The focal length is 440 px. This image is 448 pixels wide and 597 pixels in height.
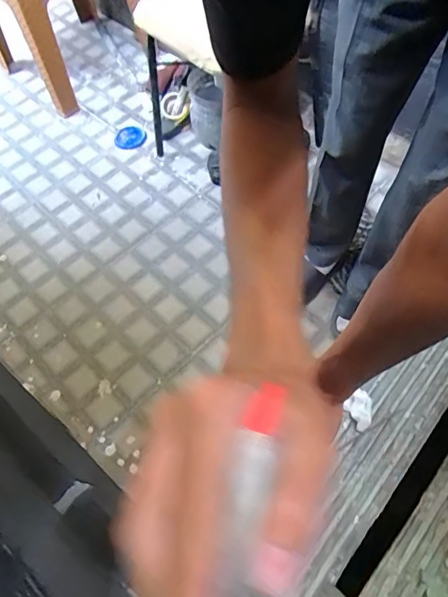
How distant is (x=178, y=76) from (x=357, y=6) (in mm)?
1258

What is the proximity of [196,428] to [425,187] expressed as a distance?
26.42 inches

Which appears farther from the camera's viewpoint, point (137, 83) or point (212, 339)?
point (137, 83)

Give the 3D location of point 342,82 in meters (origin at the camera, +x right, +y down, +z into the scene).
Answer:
(0.183, -0.335, 0.678)

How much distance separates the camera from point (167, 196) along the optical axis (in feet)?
4.69

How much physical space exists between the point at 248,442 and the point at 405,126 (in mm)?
755

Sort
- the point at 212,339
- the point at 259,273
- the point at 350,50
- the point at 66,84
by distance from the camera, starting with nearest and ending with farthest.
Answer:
the point at 259,273 → the point at 350,50 → the point at 212,339 → the point at 66,84

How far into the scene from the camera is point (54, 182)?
151.2 centimetres

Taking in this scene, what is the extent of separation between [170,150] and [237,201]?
1278 millimetres

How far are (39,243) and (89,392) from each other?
0.55 metres

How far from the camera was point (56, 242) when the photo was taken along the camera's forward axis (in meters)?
1.37

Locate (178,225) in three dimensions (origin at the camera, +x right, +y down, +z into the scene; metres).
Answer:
(-0.144, -0.228, 1.370)

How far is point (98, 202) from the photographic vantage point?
143.3cm

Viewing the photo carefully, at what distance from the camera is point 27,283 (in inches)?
49.71

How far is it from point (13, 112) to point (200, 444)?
191.0cm

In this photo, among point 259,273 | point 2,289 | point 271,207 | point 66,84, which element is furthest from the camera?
point 66,84

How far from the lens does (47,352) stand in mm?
1161

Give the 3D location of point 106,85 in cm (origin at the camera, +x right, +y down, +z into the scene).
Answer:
(-48.0, -86.9, 178.4)

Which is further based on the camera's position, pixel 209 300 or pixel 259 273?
pixel 209 300

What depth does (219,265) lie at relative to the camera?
127.5cm

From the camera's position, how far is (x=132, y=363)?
1.13m

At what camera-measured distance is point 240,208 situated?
33.1 centimetres

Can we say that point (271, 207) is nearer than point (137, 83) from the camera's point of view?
Yes
